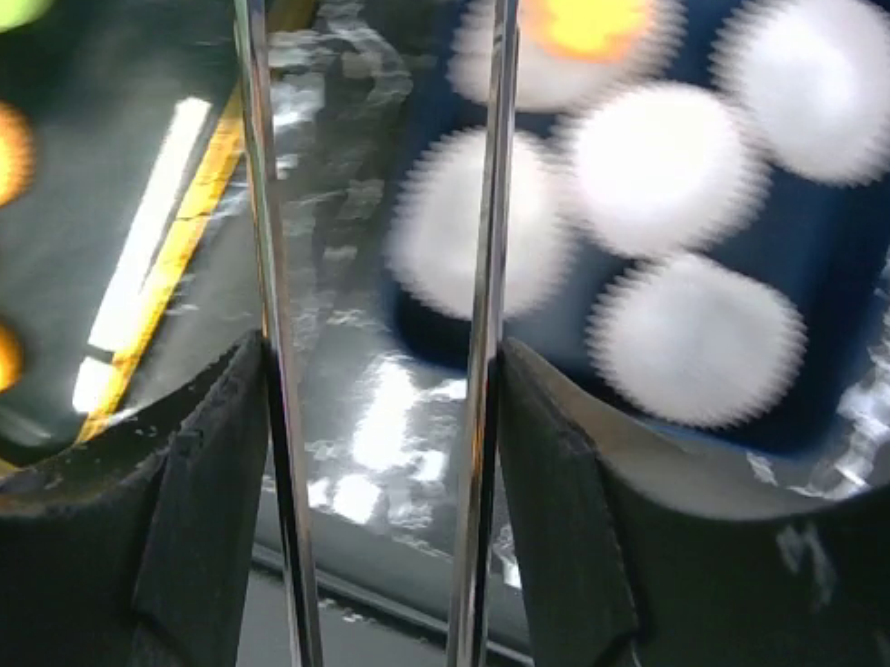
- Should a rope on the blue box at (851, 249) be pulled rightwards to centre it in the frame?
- no
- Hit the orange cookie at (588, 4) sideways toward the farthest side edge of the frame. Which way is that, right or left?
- left
